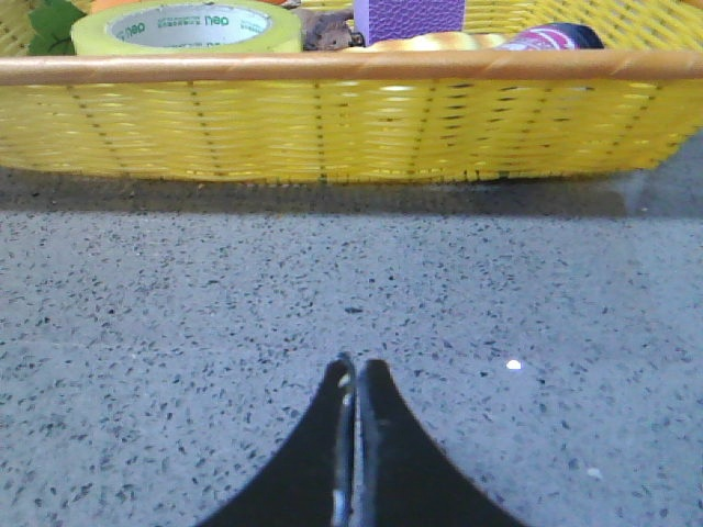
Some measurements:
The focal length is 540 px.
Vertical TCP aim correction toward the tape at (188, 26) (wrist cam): up
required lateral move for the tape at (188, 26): left
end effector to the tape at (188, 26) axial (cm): 23.6
